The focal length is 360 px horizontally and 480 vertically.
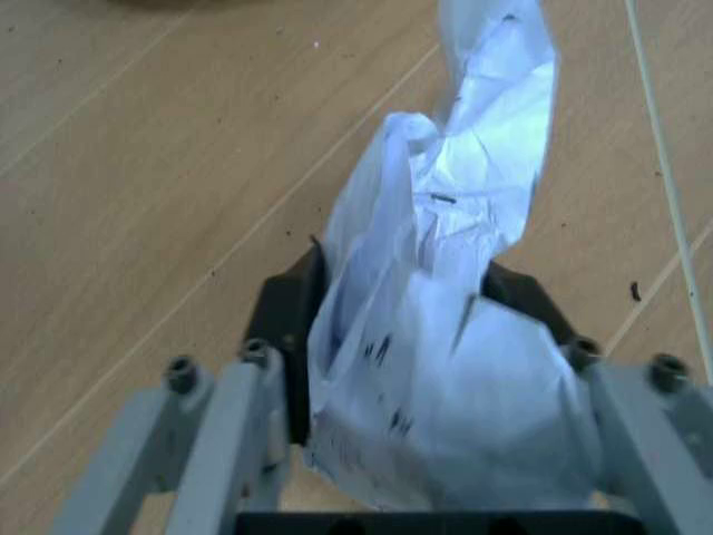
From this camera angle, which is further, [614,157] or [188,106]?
[188,106]

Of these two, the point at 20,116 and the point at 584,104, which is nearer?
the point at 584,104

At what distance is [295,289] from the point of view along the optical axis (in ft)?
0.363

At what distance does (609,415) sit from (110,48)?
33.8cm

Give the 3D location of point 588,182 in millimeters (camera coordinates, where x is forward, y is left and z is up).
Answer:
(188, -124, 36)

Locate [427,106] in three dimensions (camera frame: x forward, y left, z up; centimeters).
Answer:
(21.5, -4.4, 7.4)

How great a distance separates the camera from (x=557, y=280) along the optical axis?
0.175 m

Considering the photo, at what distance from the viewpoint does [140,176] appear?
226 mm

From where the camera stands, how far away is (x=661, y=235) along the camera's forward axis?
17.5 cm

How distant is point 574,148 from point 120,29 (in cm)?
32.1

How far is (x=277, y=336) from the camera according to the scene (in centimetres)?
9.7

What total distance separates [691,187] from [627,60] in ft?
0.221

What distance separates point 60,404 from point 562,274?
261mm

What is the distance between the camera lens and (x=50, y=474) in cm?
17.6

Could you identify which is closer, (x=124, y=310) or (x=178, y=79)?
(x=124, y=310)

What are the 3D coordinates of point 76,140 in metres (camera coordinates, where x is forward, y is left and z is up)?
(0.242, 0.189, 0.067)

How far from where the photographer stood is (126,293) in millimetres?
201

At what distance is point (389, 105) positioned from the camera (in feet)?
0.718

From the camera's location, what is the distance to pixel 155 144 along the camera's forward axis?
23.2 centimetres

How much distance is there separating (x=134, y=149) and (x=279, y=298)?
18.6 cm

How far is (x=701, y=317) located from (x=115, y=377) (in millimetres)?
286
